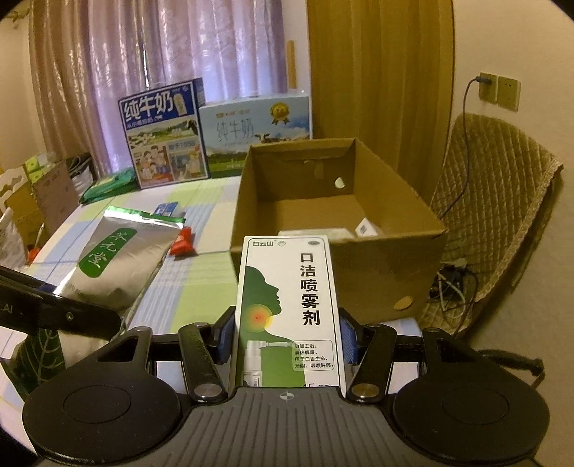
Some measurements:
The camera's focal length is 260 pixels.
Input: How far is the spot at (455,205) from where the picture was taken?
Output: about 71.0 cm
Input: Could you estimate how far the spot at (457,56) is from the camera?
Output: about 58.1 cm
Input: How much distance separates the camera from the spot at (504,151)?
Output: about 47.8 cm
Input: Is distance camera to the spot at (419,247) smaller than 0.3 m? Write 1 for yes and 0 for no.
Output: 1
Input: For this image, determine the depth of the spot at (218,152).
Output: about 65.4 cm
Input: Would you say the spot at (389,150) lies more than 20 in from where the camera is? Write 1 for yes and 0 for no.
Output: 1
